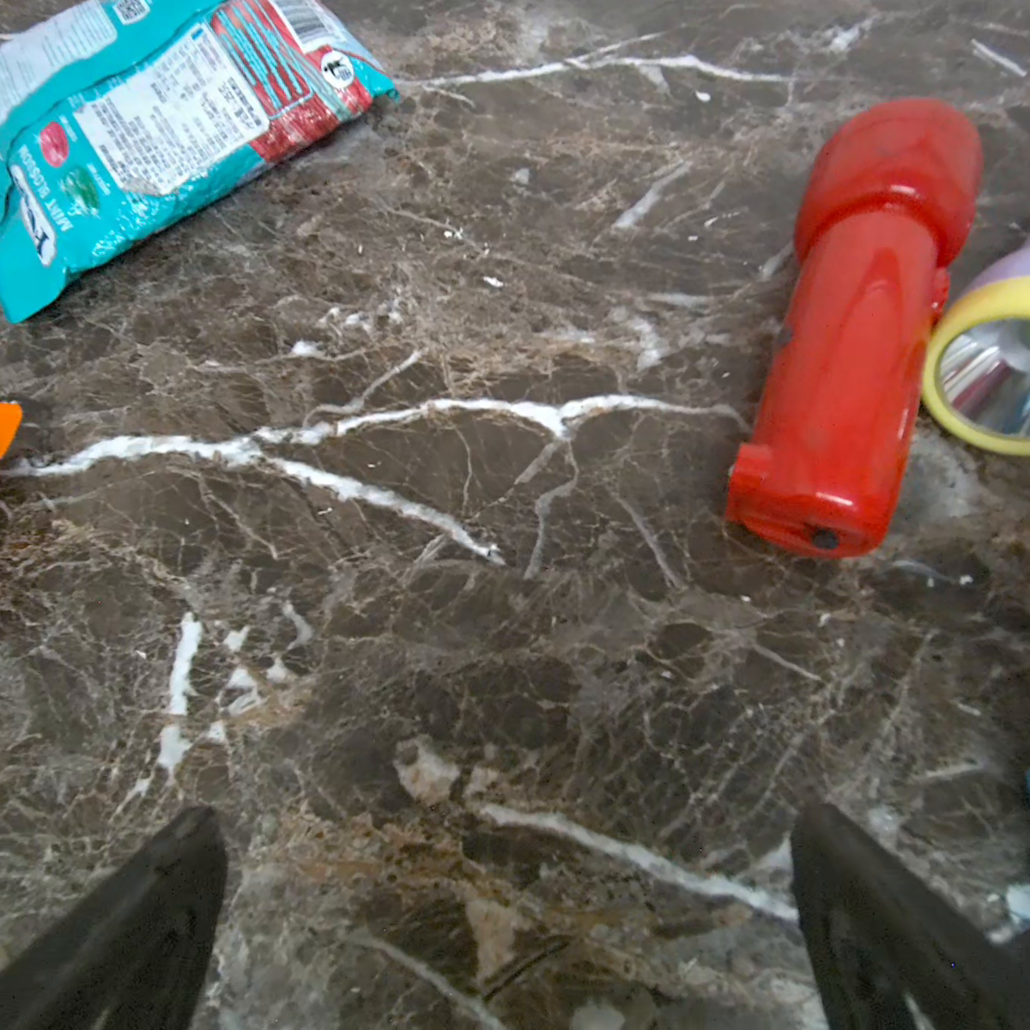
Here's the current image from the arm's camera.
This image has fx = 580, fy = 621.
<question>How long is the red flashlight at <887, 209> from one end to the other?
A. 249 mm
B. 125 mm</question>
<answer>B</answer>
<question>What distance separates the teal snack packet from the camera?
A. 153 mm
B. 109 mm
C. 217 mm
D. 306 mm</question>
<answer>C</answer>
